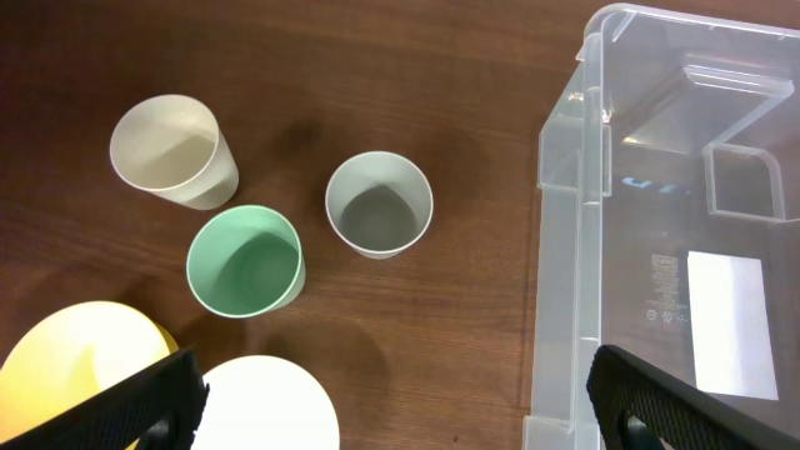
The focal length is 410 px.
[INFO] the yellow bowl located at column 95, row 343 left or right of hand: left
[INFO] the yellow bowl located at column 95, row 343 approach-axis distance ahead of gripper: 18.2 cm
